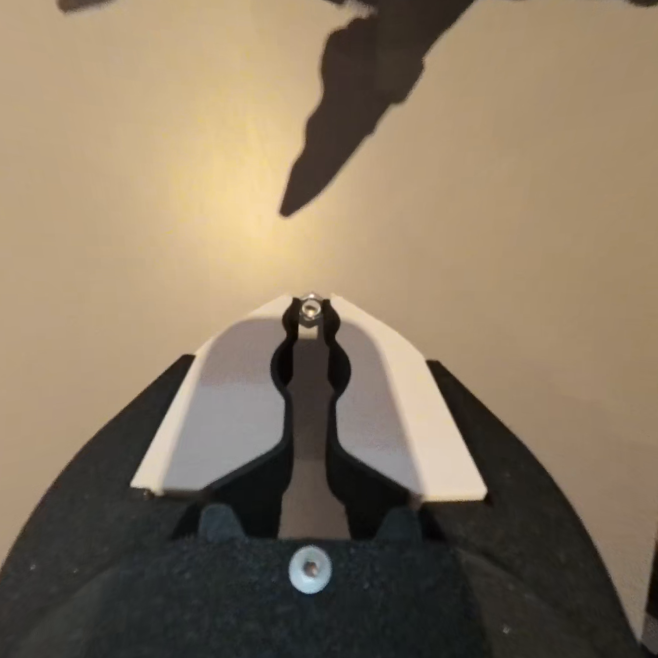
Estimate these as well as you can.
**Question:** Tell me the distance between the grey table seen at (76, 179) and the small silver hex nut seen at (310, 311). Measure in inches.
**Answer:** 4.7 in

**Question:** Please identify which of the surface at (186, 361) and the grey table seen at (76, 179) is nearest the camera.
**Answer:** the surface at (186, 361)

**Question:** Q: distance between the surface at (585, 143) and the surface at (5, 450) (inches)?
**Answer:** 12.6 in

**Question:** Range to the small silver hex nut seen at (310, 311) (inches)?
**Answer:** 5.4 in

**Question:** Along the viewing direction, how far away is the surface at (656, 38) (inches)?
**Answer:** 7.2 in

